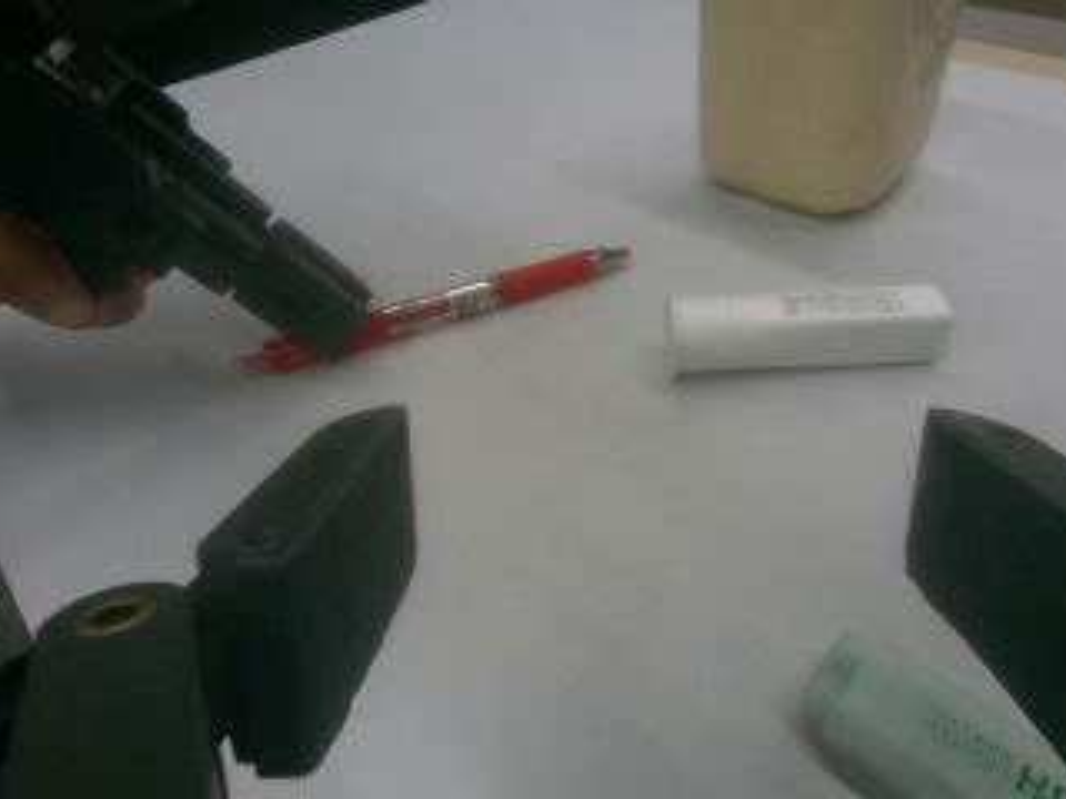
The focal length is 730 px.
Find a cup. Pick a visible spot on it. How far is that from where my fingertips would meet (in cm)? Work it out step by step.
Where the fingertips would meet: pixel (652, 441), depth ≈ 11.2 cm
Cup: pixel (817, 68), depth ≈ 26.0 cm
Forward = object depth - fingertip depth = 26.0 - 11.2 = 14.8 cm
Right of the fingertips ≈ 7.2 cm
Down from the fingertips ≈ -12.6 cm
Distance = √(forward² + right² + down²) = √(14.8² + 7.2² + (-12.6)²) = 20.7 cm
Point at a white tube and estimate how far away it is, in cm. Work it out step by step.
Position in the image: (827, 324)
Edge pixels: (667, 335), (950, 322)
Span in pixels = √((950 - 667)² + (335 - 322)²) = 283 px
True span ≈ 9.0 cm
Distance = focal length × true span / span in pixels = 730 × 9.0 / 283 = 23.2 cm
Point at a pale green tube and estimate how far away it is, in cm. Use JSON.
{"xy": [927, 744], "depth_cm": 14.0}
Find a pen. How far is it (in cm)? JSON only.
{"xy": [567, 271], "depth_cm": 27.8}
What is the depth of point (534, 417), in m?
0.232
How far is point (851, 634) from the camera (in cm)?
16.1
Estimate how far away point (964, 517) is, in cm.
8.9
